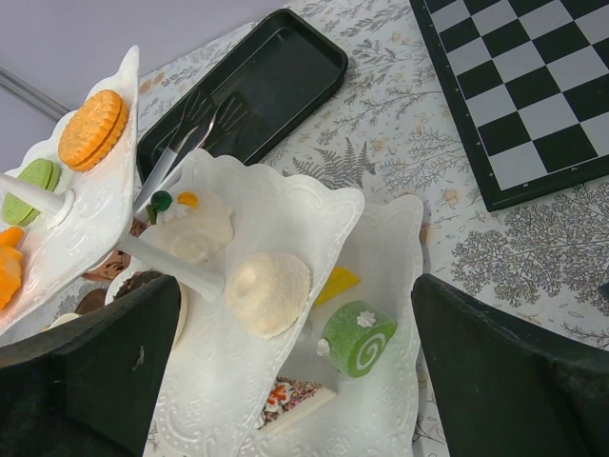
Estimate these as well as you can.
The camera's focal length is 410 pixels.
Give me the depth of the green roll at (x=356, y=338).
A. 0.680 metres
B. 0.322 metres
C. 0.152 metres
B
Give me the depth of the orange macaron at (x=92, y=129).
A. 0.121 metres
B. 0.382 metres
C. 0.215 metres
C
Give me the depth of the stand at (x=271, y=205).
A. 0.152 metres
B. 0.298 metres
B
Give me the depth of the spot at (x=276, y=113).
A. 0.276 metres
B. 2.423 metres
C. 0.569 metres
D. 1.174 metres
C
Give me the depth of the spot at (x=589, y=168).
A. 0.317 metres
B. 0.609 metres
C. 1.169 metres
A
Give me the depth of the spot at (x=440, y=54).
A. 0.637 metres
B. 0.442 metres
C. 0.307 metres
B
